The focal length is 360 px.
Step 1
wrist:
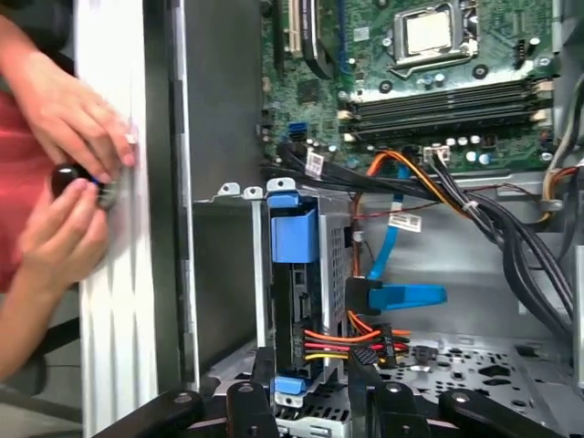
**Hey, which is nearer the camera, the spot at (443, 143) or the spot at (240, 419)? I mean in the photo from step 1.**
The spot at (240, 419)

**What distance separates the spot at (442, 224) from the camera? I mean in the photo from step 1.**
~32.8 centimeters

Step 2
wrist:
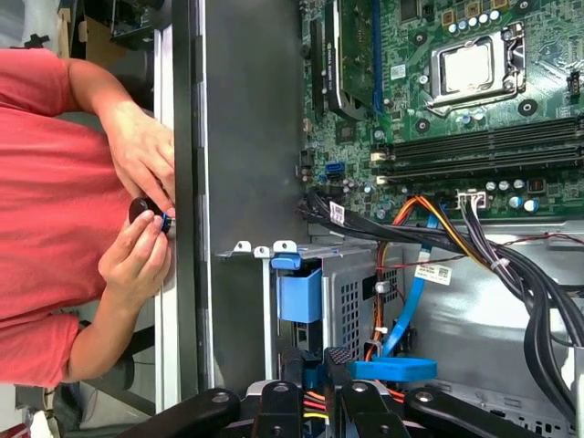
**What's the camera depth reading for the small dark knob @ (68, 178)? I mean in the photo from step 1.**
~43.1 centimeters

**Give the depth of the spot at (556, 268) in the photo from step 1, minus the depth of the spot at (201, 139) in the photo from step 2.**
-4.0 centimeters

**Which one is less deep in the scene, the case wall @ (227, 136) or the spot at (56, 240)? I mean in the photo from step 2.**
The case wall @ (227, 136)

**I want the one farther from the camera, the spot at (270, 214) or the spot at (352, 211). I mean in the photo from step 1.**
The spot at (352, 211)

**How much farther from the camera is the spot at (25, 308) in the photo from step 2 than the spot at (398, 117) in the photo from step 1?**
26.2 centimeters

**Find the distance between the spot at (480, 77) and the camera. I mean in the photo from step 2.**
~28.0 centimeters

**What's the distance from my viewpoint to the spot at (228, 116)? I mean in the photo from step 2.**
~27.3 centimeters

